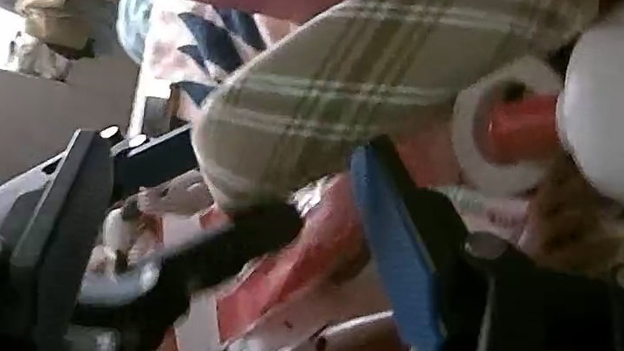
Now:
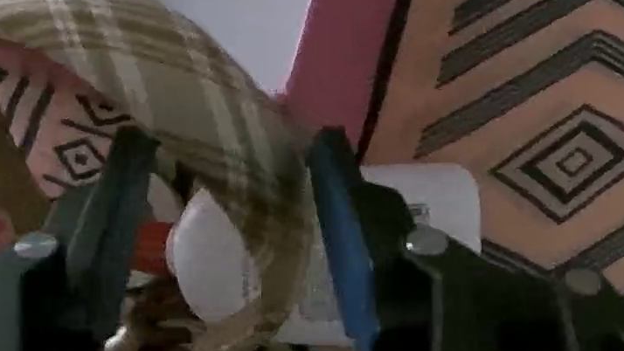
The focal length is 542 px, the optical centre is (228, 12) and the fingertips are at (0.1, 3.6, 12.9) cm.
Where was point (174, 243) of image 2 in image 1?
[563, 116]
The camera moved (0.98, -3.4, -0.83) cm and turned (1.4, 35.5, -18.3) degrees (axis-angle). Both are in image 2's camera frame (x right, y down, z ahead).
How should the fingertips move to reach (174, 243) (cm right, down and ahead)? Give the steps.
Match in image 1: (563, 116)
Lens distortion: large, but it mostly cancels out here
With the camera's turn undone = (563, 116) rotated by (-1.4, -35.5, 18.3) degrees = (154, 152)
Shift in y = 152 - 243 = -91 px
Pixels from centre = 152 - 12 = 140 px
Depth = (focal length * move down - pixels from centre * move ahead) / shift = (542 * (-3.4) - 140 * (-0.83)) / (-91) = (-1842.8 - (-116.2)) / (-91) = -1726.6 / (-91) = 19.0 cm
Right of the camera ~ -2.0 cm
Down from the camera ~ 8.6 cm
Offset = (right, down, depth) - fingertips = (-2.0, 8.6, 19.0) - (0.1, 3.6, 12.9) = (-2.1, 5.0, 6.1) cm
Between the fingers? no
